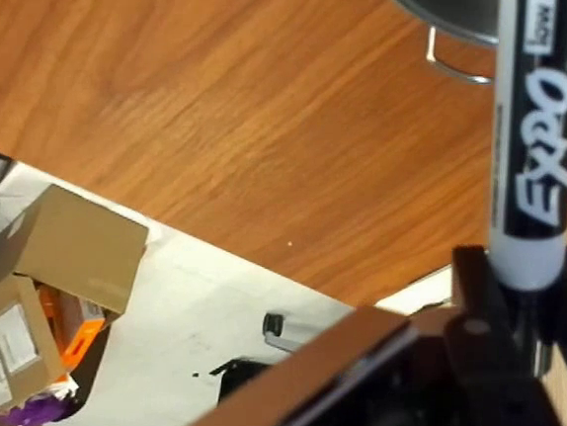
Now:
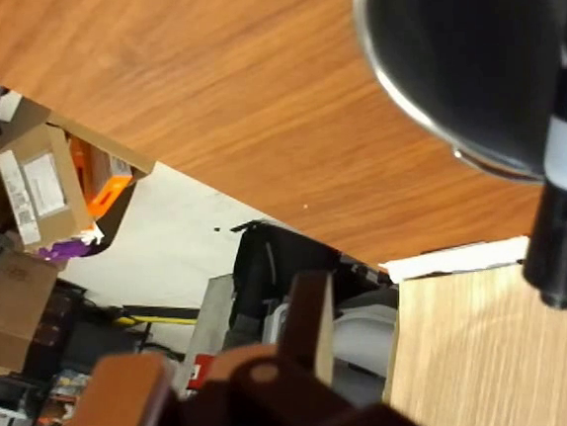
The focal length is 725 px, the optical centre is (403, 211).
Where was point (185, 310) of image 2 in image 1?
out of view
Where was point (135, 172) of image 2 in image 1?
[108, 314]
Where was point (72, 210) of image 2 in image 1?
[45, 359]
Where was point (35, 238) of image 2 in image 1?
[6, 398]
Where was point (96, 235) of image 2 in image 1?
[70, 387]
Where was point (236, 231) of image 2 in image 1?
[216, 374]
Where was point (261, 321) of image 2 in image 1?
out of view
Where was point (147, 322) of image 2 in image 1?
out of view
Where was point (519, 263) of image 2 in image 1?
hidden
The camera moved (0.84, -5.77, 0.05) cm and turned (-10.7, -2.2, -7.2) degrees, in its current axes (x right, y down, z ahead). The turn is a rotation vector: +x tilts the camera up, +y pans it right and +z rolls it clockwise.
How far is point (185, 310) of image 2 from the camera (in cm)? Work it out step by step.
In image 1: out of view, so can't triangulate
Estimated depth ≈ 369.0 cm
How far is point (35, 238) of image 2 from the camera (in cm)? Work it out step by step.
In image 1: (6, 398)
Lens distortion: small
Without the rotation = (6, 398) rotated by (10.7, 2.2, 7.2) degrees = (39, 210)
Parallax in y = 210 − 238 = -28 px
Pixels from centre = 210 − 211 = -1 px
Depth = (focal length × move down − pixels from centre × move ahead) ÷ parallax = (725 × (-5.77) − (-1) × 0.05) ÷ (-28) = (-4183.25 − (-0.05)) ÷ (-28) = -4183.2 ÷ (-28) = 149.4 cm
